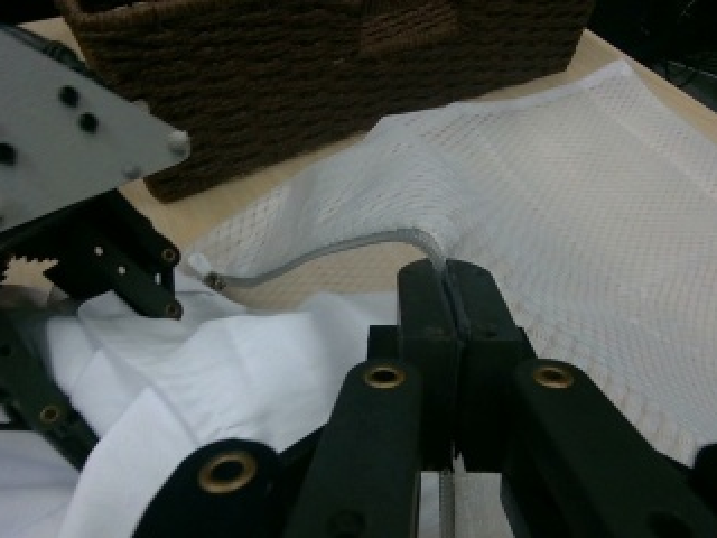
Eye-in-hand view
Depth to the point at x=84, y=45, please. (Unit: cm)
The estimated depth of the point at x=84, y=45 from the camera is 24.1 centimeters.

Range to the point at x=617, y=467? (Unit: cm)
The camera is separated from the point at x=617, y=467 by 5.2 centimeters.

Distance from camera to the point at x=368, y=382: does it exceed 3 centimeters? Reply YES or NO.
YES

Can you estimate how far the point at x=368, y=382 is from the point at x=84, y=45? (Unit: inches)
From the point at x=84, y=45 to the point at x=368, y=382 it is 9.7 inches.

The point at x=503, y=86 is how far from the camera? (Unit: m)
The depth of the point at x=503, y=86 is 0.409 meters.

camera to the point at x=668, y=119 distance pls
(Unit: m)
The distance from the camera to the point at x=668, y=119 is 0.391 meters.

